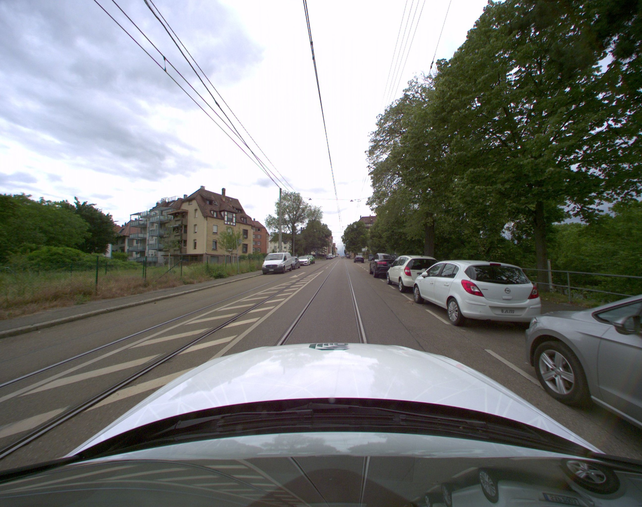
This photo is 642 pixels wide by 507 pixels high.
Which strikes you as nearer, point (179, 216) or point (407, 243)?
point (407, 243)

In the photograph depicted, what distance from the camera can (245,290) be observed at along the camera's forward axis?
10.6m

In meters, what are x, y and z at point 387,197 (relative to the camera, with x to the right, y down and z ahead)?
(4.47, -3.83, 17.18)

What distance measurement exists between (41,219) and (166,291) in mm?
48546

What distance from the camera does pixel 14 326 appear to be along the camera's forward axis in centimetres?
526

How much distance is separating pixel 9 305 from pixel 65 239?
50068mm

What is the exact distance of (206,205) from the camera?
48.2 meters

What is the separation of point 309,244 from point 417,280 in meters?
64.0

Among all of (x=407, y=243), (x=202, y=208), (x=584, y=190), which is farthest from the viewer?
(x=202, y=208)

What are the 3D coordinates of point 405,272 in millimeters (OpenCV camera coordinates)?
(3307, 848, 9927)

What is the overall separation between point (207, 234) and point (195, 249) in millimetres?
3899

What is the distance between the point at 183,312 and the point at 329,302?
4133 millimetres

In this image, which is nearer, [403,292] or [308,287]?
[403,292]

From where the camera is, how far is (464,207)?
849 cm

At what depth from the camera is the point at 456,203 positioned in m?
8.02

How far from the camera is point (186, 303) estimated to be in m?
7.99

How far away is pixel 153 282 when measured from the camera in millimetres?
11399

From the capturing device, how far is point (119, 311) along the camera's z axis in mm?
7162

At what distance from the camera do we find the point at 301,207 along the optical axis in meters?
70.8

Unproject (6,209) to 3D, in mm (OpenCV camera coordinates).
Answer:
(-46228, -6141, 34836)

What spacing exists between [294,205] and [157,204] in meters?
33.5

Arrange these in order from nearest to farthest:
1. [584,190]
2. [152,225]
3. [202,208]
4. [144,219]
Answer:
[584,190] → [202,208] → [152,225] → [144,219]

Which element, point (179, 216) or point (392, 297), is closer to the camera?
point (392, 297)
